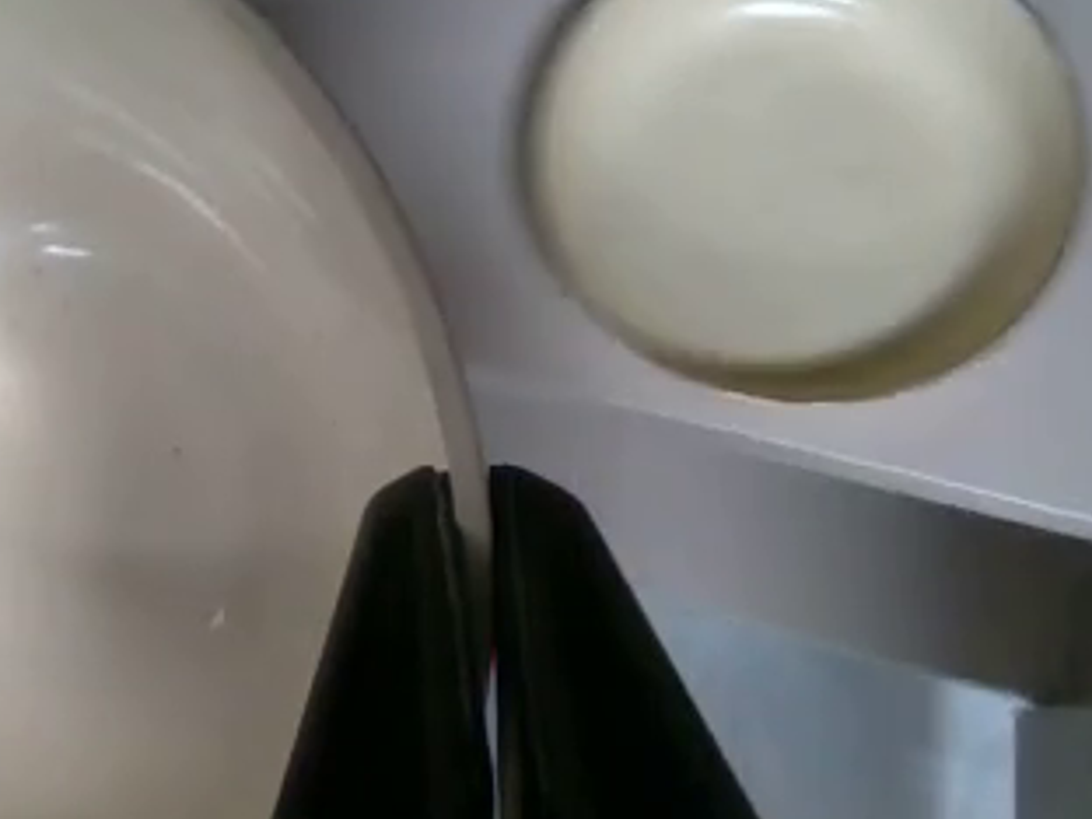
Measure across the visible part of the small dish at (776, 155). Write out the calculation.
Actual span: about 16.0 cm
Endpoints: (523, 155), (1083, 155)
Apparent span = 1083 - 523 = 560 px
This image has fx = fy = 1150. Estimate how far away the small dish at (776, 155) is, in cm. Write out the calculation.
Depth = focal length * actual span / apparent span = 1150 * 16.0 / 560 = 32.9 cm
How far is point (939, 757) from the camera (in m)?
0.644
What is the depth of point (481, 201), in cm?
35.0
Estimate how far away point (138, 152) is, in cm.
15.8
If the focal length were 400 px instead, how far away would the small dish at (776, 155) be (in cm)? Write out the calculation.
Depth = focal length * actual span / apparent span = 400 * 16.0 / 560 = 11.4 cm
